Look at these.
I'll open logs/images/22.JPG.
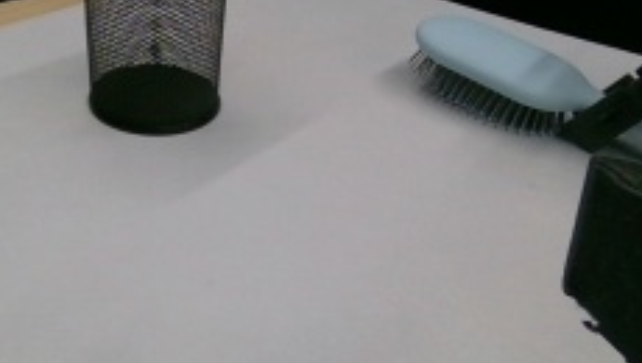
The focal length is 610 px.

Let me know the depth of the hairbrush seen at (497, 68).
about 41.2 cm
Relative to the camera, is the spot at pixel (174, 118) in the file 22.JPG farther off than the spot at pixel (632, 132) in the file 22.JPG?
no
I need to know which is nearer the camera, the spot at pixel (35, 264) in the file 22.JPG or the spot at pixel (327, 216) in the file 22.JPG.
the spot at pixel (35, 264) in the file 22.JPG
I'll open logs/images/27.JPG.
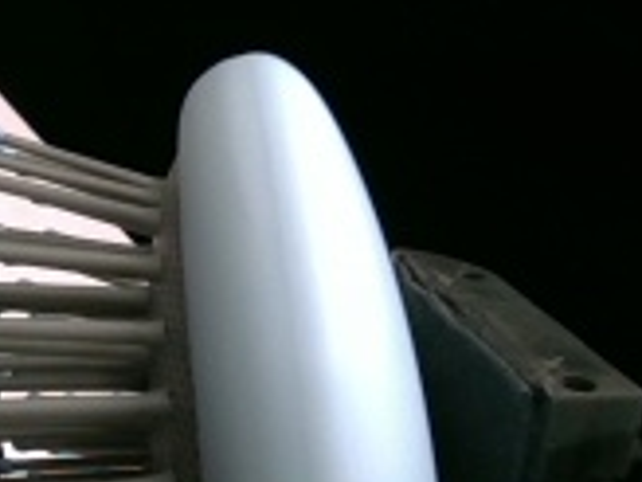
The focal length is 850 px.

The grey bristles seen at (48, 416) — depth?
about 7.9 cm
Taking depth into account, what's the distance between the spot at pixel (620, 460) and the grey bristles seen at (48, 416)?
about 5.5 cm
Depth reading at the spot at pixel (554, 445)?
about 8.4 cm
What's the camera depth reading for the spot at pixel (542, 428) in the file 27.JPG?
about 8.4 cm
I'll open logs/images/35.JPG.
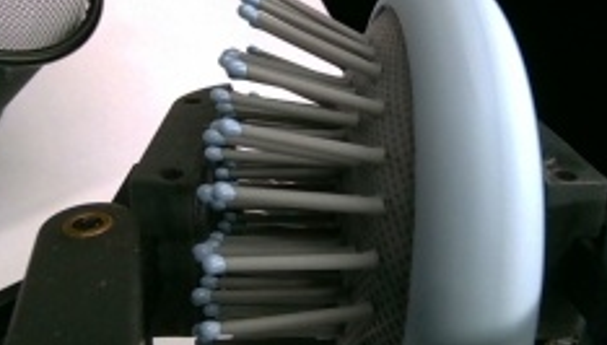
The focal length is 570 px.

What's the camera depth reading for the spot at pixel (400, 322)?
about 7.6 cm
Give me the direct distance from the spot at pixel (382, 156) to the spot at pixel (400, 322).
about 2.4 cm
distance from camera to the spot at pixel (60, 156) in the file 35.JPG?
about 29.6 cm
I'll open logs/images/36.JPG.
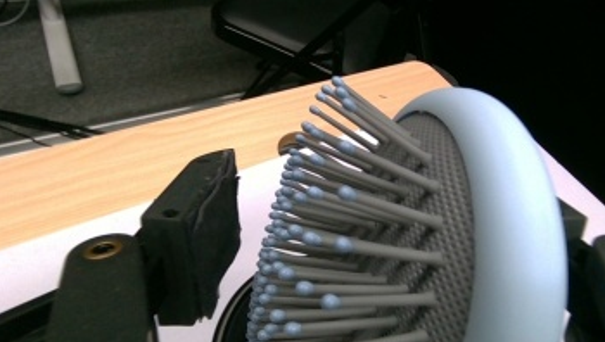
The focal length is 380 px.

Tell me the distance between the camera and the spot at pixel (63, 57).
about 123.2 cm
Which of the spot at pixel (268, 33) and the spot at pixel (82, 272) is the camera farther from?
the spot at pixel (268, 33)
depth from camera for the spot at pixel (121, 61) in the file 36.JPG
about 133.0 cm
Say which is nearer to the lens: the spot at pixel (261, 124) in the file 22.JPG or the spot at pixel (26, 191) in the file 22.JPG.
the spot at pixel (26, 191) in the file 22.JPG
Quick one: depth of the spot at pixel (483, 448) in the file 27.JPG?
about 8.9 cm
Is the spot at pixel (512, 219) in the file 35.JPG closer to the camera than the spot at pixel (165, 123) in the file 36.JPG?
yes
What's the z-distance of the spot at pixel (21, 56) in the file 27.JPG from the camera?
about 119.7 cm
